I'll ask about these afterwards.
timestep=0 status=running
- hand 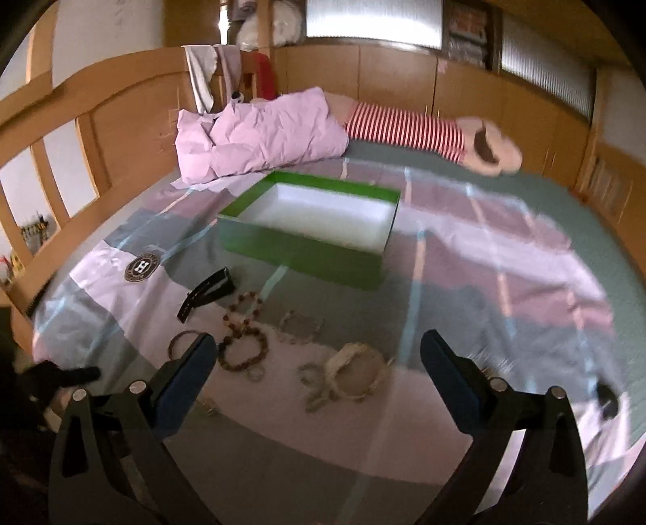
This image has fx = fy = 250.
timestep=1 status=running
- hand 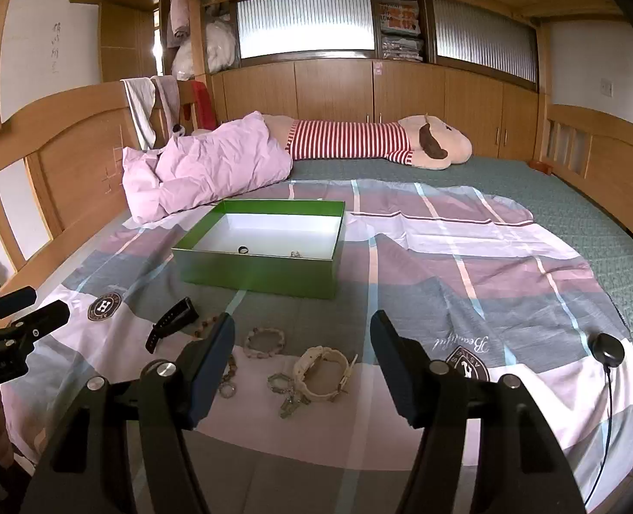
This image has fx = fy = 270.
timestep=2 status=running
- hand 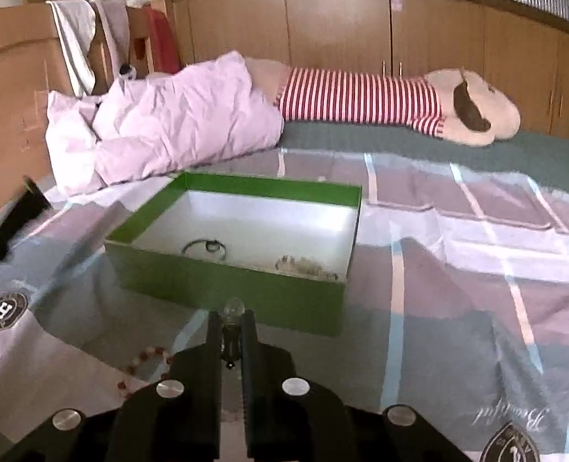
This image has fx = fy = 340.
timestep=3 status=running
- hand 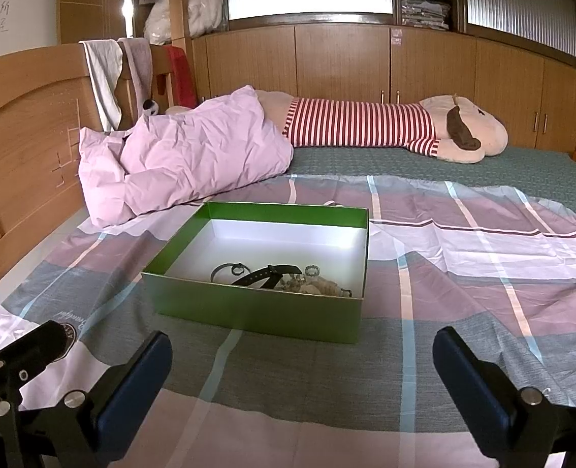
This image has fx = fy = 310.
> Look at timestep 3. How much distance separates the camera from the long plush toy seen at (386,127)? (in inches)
39.1 in
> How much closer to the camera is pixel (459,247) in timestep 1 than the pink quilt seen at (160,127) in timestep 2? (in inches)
6.7 in
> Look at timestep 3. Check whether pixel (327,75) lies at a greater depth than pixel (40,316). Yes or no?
yes
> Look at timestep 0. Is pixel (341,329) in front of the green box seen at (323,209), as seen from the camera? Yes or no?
yes
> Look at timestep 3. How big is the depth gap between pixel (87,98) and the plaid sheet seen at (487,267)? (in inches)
9.1 in
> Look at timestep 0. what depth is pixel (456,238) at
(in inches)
18.0 in
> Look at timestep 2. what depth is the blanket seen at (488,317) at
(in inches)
12.3 in
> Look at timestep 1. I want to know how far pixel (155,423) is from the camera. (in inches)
1.9 in
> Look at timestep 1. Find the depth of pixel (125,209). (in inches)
27.4 in
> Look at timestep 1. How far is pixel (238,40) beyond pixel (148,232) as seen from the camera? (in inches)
16.5 in
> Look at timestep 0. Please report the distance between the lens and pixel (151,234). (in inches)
18.5 in
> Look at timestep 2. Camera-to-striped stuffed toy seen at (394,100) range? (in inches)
38.3 in
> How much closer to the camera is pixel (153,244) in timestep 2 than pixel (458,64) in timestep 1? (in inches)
20.9 in
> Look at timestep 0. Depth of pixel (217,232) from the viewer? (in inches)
18.5 in
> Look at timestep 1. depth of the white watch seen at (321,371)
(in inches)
11.8 in
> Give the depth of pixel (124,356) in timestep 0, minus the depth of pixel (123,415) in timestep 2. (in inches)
7.6 in
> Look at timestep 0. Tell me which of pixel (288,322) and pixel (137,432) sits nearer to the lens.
pixel (137,432)
